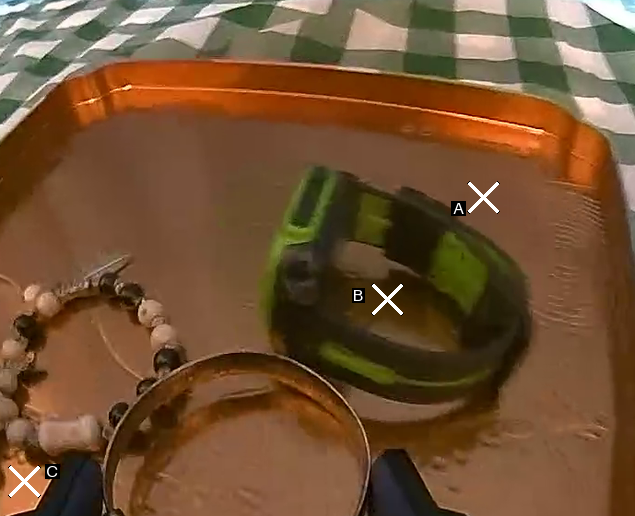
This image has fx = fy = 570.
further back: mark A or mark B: mark A
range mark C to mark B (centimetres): 11.6
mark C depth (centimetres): 12.7
